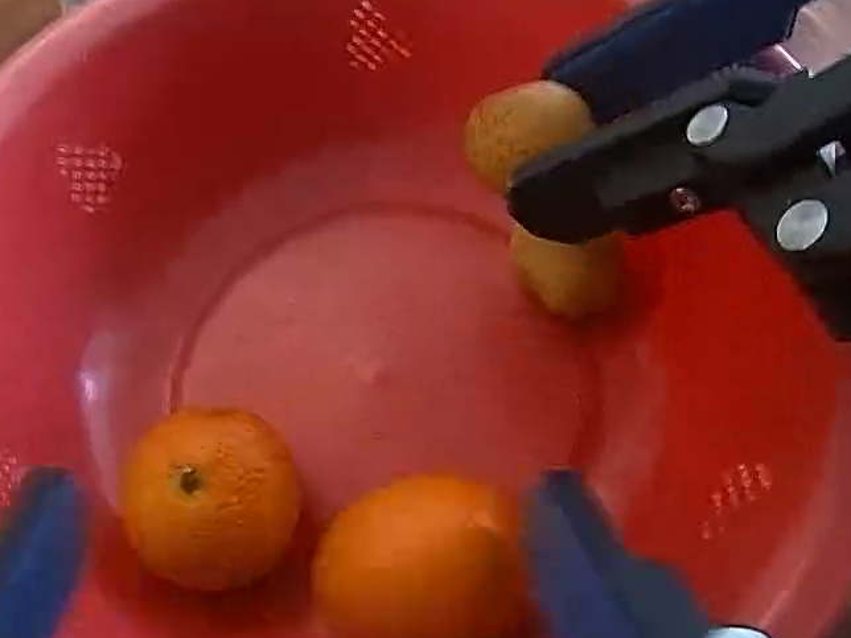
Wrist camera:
If I want to set a napkin beside the smaller orange at <210, 499> on the side away from the large orange at <422, 572>, which side of the smaller orange at <210, 499> is that in the image, left or right?
=> Left
If the goal is to get the smaller orange at <210, 499> farther from the photo's vertical midline, should I tap its right or left side?
=> Right
